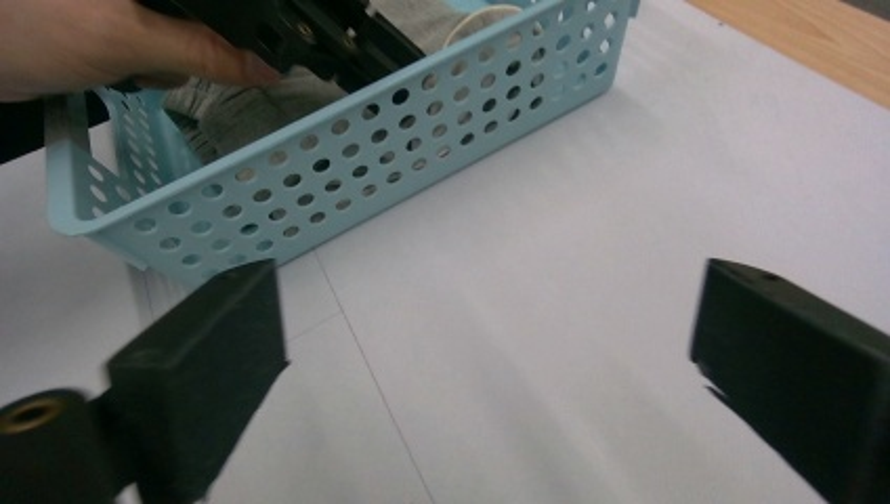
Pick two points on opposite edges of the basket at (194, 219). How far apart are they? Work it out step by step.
Actual size ≈ 27.9 cm
Opposite edges: (49, 208), (604, 92)
Apparent size = √((604 - 49)² + (208 - 92)²) = 567 px
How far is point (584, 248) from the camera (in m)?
0.22
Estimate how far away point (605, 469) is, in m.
0.17
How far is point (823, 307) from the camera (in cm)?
7.2
